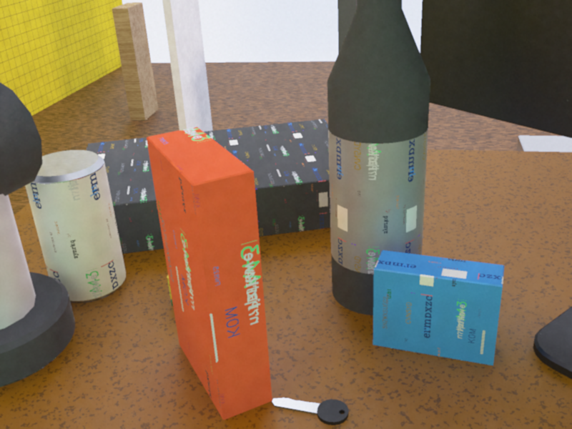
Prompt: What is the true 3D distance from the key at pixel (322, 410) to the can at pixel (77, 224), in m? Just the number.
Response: 0.252

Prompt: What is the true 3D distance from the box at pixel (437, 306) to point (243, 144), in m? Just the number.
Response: 0.362

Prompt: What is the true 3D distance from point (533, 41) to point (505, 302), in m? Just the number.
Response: 0.209

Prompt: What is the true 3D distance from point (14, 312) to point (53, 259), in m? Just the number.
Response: 0.073

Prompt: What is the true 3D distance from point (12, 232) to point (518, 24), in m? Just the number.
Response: 0.406

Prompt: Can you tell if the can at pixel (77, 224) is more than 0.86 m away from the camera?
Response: no

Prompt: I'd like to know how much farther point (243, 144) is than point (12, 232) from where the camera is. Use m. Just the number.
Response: 0.276

